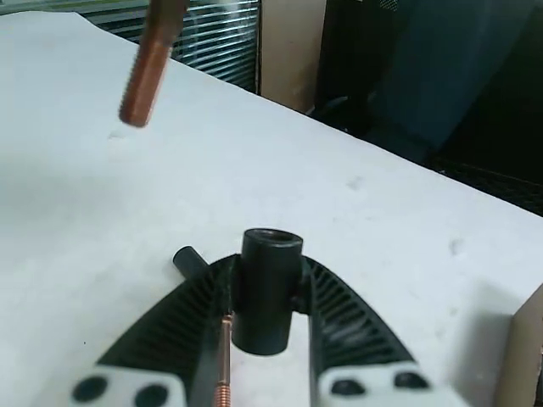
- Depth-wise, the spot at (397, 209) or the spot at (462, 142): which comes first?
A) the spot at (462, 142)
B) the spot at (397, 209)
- B
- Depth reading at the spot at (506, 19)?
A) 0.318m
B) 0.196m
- A
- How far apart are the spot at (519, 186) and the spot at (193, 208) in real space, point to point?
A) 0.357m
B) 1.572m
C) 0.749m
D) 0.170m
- A
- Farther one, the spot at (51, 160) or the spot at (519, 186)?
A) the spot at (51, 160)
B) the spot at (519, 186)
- B
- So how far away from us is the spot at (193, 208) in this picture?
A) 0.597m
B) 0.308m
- B
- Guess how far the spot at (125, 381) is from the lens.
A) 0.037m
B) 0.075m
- B
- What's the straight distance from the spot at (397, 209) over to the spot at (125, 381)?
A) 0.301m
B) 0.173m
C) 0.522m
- A
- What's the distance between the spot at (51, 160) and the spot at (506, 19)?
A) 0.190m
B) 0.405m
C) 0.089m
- B
